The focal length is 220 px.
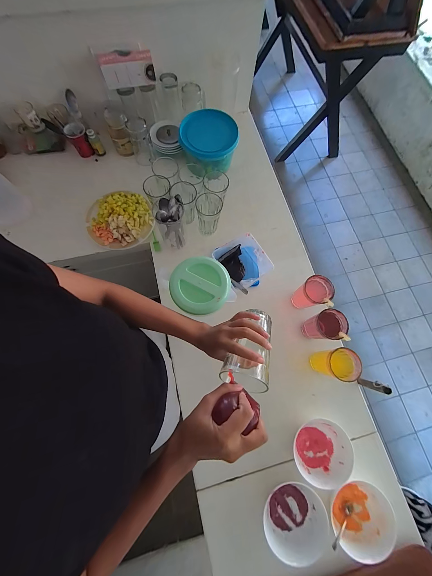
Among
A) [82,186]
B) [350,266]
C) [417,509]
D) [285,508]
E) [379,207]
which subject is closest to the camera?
[285,508]

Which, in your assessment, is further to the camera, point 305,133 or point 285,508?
point 305,133

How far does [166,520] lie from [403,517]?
1.123 m

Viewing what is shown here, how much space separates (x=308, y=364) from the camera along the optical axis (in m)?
0.636

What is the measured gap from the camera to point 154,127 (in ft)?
2.642

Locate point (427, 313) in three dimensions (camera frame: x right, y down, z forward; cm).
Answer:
(157.1, 19.3, 161.1)

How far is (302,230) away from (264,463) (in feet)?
5.368

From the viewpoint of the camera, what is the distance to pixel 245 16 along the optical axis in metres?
0.635

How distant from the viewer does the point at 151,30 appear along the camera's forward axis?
0.588 metres

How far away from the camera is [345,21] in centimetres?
114.8

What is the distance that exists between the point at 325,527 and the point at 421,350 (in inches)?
61.40

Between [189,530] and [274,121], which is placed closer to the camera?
[189,530]

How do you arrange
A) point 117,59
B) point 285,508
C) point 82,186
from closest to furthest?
1. point 285,508
2. point 117,59
3. point 82,186

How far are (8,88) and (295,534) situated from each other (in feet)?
4.628

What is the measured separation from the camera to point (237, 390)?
0.318 meters

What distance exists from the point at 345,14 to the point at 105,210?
1628 mm

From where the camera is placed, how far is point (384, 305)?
1596mm

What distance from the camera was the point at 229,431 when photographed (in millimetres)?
261

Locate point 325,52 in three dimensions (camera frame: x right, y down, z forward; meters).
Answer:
(0.612, -1.312, 1.210)

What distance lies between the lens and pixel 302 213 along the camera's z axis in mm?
1809

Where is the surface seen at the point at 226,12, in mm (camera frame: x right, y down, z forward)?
(29, -787, 620)

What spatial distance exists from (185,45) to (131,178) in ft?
1.415
